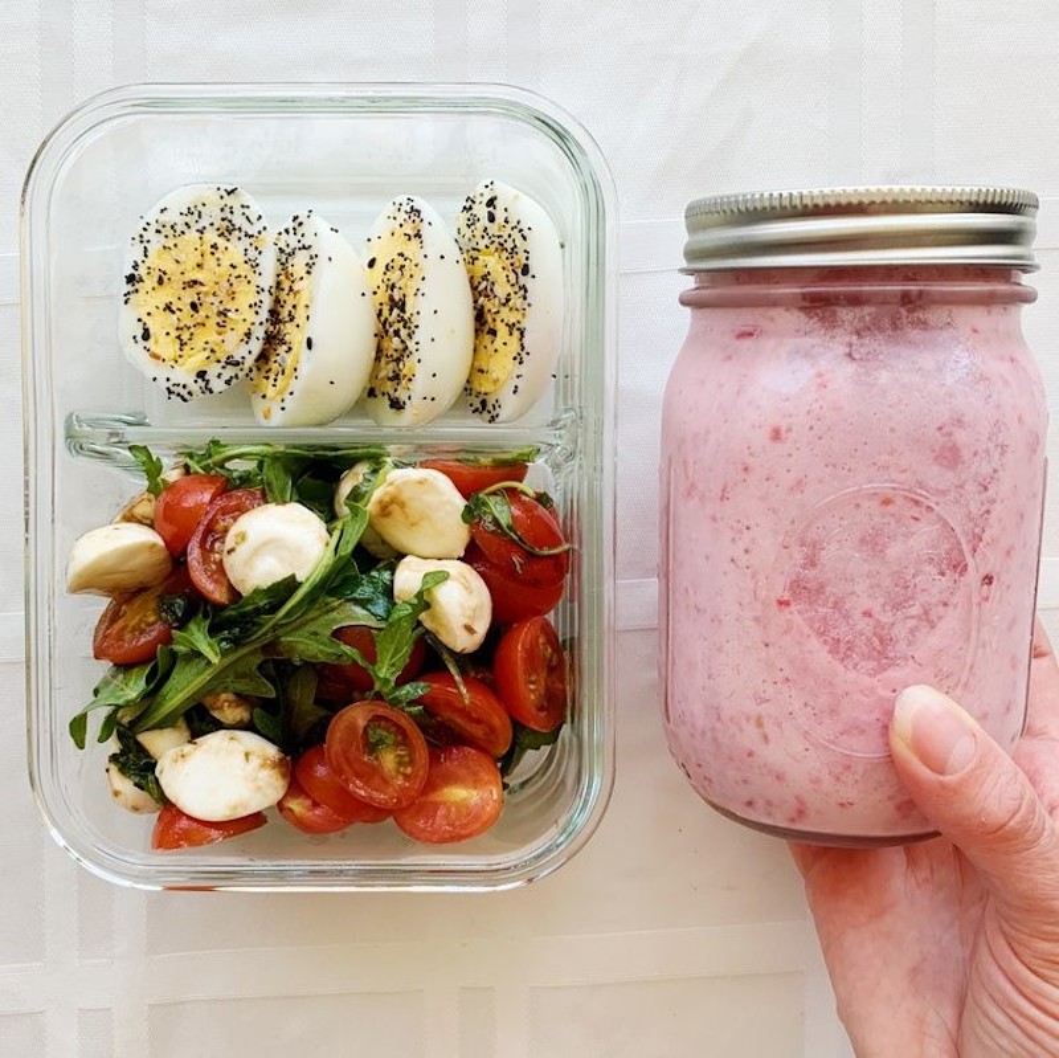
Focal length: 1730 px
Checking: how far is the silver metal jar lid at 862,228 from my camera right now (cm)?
34.8 centimetres
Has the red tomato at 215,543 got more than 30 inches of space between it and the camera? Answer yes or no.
no
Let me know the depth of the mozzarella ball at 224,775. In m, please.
0.392 metres
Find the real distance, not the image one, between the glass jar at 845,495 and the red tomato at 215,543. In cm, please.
14.3 centimetres
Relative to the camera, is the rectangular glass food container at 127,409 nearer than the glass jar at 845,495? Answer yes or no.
no
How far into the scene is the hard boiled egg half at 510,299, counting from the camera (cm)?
40.5 centimetres
